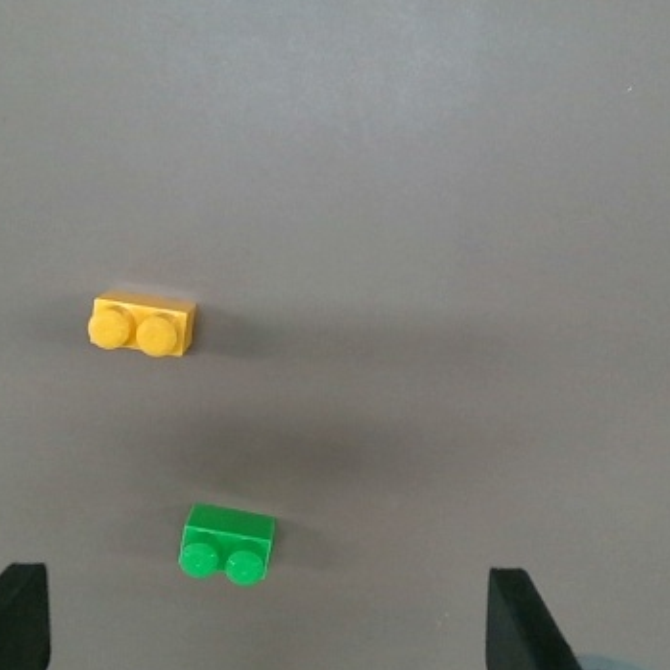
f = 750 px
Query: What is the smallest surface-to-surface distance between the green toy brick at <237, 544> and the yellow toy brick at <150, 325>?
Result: 12.4 centimetres.
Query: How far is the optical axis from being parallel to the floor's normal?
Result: 13 deg.
